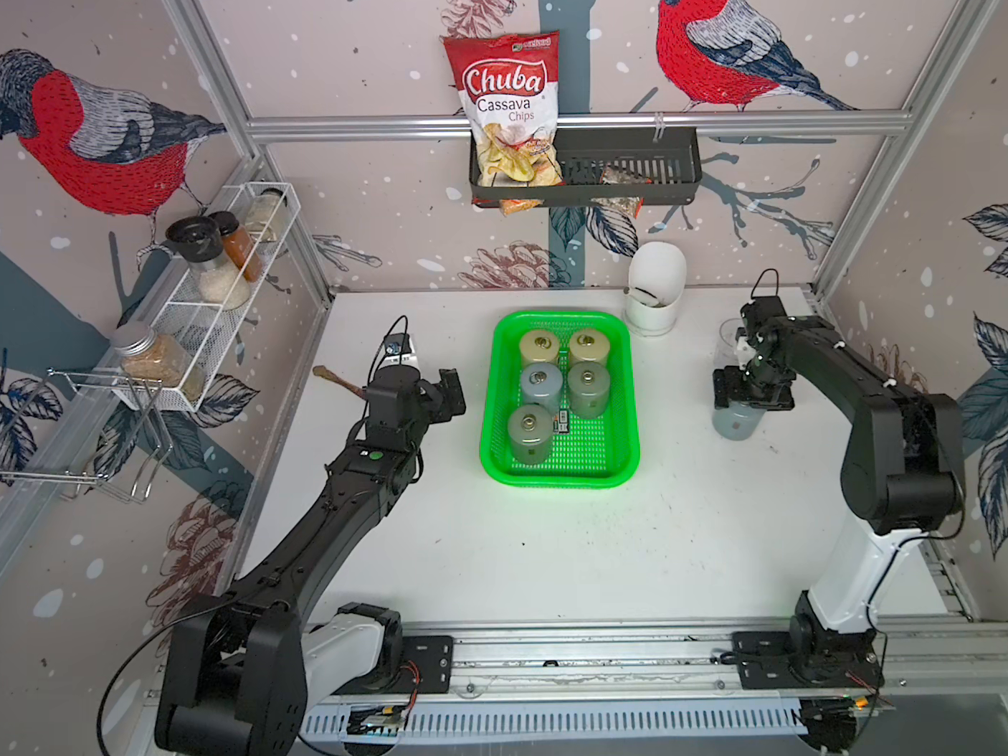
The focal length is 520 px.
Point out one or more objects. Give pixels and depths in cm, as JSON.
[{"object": "blue-grey tea canister", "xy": [540, 383], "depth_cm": 95.0}, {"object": "iridescent butter knife", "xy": [317, 370], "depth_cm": 109.4}, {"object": "white wire spice rack", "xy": [225, 254], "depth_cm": 73.8}, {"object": "orange spice bottle", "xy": [237, 242], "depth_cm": 76.5}, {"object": "black lid spice grinder", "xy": [216, 280], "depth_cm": 74.7}, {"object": "red cassava chips bag", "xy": [514, 121], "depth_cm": 85.4}]
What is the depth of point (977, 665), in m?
0.749
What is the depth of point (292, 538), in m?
0.497
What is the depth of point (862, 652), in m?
0.654
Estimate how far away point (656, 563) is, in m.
0.848
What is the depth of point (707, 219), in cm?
116.3
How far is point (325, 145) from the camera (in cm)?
99.5
